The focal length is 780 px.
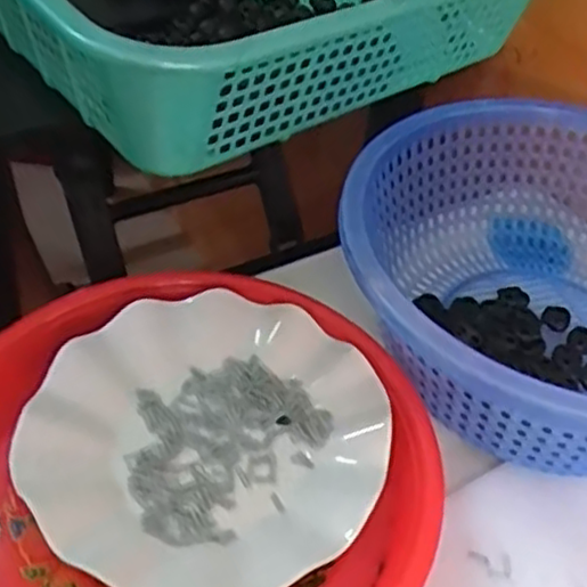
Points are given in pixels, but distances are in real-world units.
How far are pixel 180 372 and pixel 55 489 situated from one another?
0.10 m

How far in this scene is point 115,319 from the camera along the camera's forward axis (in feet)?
1.53

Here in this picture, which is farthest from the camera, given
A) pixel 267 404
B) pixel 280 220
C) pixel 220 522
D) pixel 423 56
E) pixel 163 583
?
pixel 280 220

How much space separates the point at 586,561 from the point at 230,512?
0.612 ft

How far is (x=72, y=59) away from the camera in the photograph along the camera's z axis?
0.41 m

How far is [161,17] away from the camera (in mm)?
530

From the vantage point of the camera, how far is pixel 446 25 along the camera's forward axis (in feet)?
1.61

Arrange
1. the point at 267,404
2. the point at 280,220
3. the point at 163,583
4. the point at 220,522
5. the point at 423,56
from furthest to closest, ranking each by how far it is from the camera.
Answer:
1. the point at 280,220
2. the point at 423,56
3. the point at 267,404
4. the point at 220,522
5. the point at 163,583

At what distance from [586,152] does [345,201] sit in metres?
0.21

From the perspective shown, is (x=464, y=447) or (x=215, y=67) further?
(x=464, y=447)

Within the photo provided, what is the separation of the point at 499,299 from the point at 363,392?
0.493 feet

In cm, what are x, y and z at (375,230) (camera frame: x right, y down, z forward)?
(5.4, -4.1, 50.7)

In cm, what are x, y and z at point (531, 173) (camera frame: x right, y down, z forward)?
(17.6, -8.8, 56.2)

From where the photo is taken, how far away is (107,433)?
426mm

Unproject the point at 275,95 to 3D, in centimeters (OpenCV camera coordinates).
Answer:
(-1.0, -11.0, 42.6)

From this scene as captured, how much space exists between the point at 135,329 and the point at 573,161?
33.0cm

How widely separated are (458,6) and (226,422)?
29.3 centimetres

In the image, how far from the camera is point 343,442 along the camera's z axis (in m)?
0.43

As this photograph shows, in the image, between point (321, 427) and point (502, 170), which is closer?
point (321, 427)

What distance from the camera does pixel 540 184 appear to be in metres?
0.57

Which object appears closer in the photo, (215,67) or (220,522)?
(215,67)

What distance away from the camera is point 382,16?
1.411 ft

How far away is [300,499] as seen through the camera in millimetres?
414
